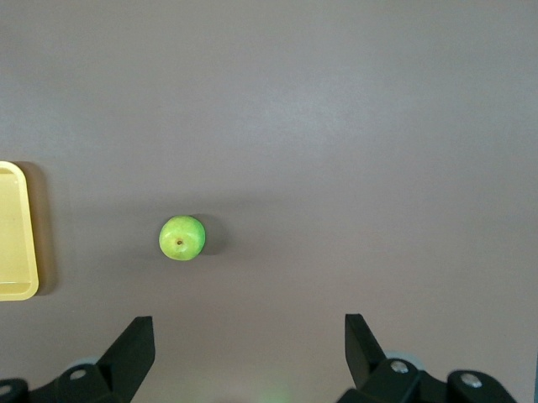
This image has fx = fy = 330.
How far must the jaws travel forward to reach the level of the apple at (181, 238)? (Unit: inches) -> 15.9in.
Give the lateral move that would center the gripper on the apple at (181, 238). (Unit: inches) -> Left by 5.5in.
